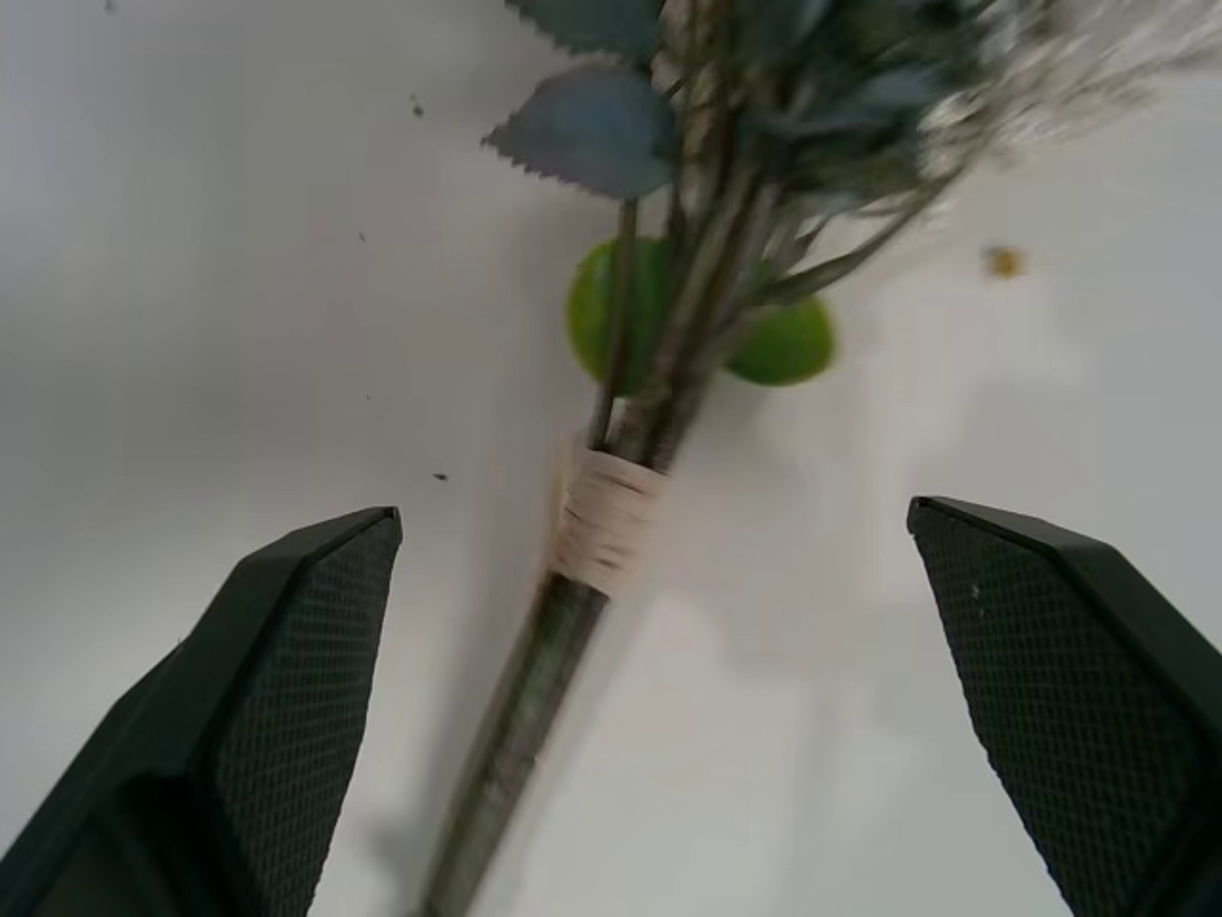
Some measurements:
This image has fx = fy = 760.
Query: Find the true width of the pale binding at pixel (606, 520).
Result: 1.8 centimetres
Query: What distance separates the pale binding at pixel (606, 520) from the camera?
Result: 13.3 centimetres
